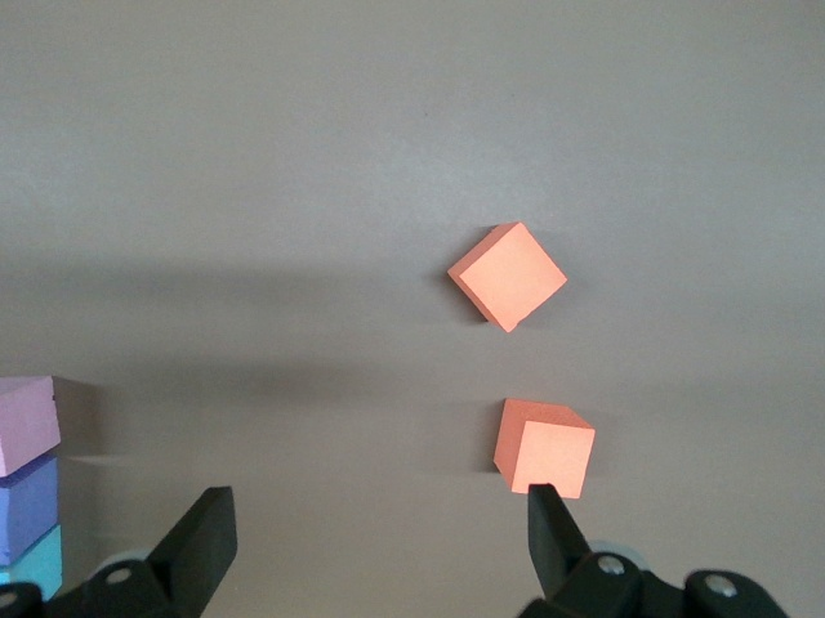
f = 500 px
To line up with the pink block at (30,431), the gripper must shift left.
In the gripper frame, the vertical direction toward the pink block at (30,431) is down.
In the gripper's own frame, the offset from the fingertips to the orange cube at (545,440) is 11.8 cm right, 7.2 cm down and 22.8 cm forward.
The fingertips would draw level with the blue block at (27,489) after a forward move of 21.7 cm.
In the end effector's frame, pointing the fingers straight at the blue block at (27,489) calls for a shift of 29.2 cm left and 10.7 cm down.
